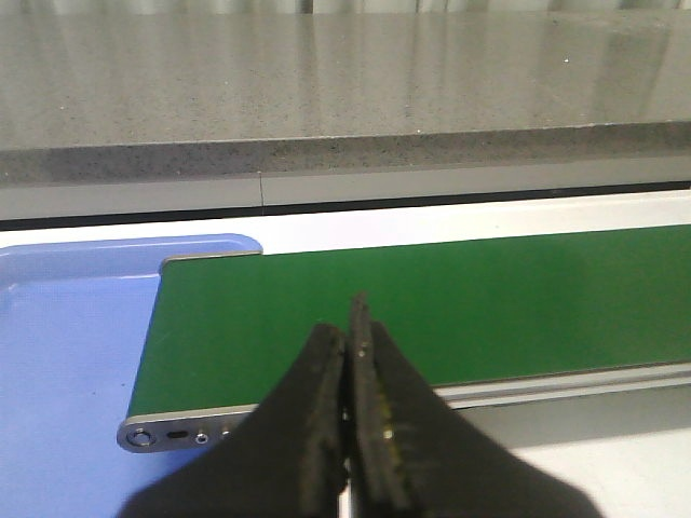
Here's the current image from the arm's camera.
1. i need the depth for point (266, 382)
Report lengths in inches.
12.7
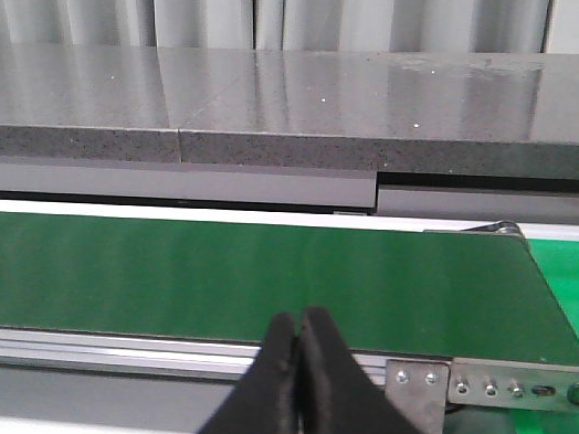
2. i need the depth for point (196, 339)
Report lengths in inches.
12.4
